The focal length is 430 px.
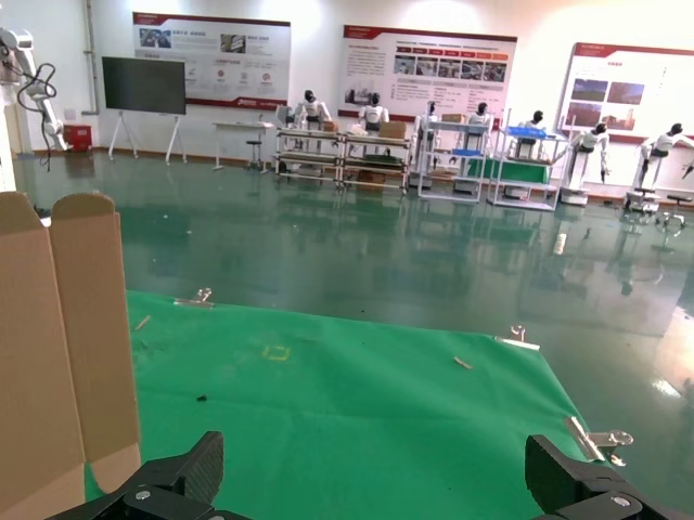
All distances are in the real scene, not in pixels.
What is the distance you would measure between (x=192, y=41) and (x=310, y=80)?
162.8 cm

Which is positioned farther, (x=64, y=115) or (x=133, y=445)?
(x=64, y=115)

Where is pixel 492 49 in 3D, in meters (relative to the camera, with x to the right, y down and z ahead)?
(1.805, -2.687, 5.301)

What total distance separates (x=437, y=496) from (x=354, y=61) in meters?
5.879

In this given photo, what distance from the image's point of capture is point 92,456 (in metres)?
0.394

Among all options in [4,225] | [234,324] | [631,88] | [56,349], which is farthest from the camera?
[631,88]

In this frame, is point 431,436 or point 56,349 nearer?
point 56,349

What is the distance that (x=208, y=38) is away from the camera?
554.7 centimetres

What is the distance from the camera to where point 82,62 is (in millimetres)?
5436

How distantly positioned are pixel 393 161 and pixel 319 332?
508.3cm

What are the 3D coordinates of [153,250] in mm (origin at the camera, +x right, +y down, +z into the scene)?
(-1379, -84, 2979)

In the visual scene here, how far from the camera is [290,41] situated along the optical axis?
5.520m

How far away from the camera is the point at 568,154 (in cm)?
529.3

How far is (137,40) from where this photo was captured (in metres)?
5.546

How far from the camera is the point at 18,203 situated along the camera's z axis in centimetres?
29.4

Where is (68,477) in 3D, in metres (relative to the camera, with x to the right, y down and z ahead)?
(-0.251, 0.192, 0.376)

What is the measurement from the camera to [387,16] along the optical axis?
5344mm

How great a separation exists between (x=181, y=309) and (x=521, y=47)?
5799 mm

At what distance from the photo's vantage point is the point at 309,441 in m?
0.466

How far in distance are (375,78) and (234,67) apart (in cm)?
189.1

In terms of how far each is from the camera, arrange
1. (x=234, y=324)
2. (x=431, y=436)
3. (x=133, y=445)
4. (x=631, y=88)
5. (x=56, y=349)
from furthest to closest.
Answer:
1. (x=631, y=88)
2. (x=234, y=324)
3. (x=431, y=436)
4. (x=133, y=445)
5. (x=56, y=349)

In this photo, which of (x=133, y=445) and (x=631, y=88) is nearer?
(x=133, y=445)

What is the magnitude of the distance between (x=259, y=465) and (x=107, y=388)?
164 mm
